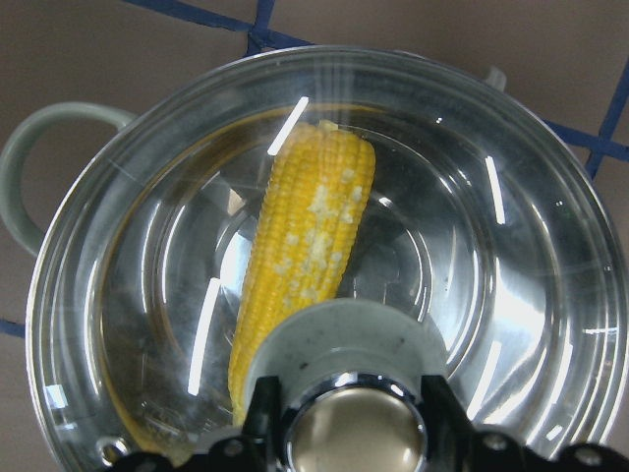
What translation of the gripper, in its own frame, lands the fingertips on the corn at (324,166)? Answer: The TCP reaches the corn at (324,166) after a tool-frame translation of 0.8 centimeters to the left, 8.4 centimeters up and 6.8 centimeters forward.
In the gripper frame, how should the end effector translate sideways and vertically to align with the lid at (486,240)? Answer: Aligning the claw with the lid at (486,240) in gripper coordinates takes 8.1 centimeters to the right and 4.5 centimeters up.
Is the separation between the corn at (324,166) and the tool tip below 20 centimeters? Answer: Yes.
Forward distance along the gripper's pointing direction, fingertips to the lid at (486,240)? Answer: Approx. 9.7 centimeters.
